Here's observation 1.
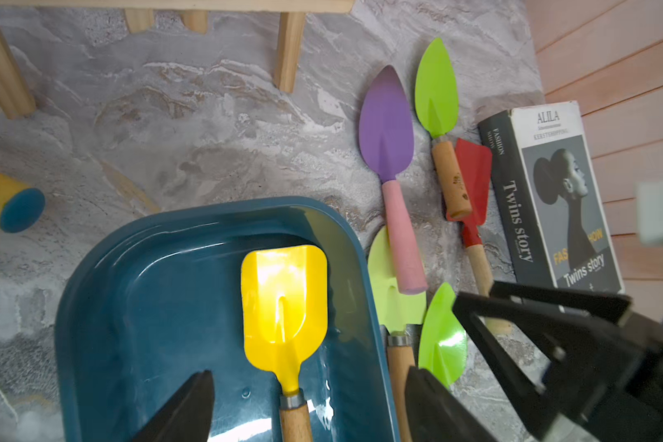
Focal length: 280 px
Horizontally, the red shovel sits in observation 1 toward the right.
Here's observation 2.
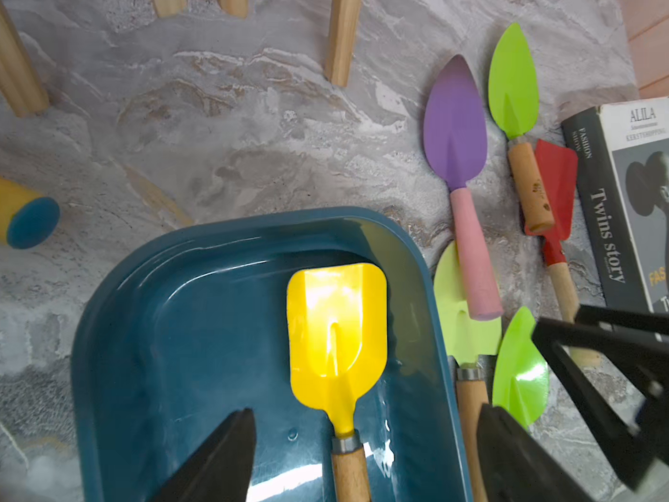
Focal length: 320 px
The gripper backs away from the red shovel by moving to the left.
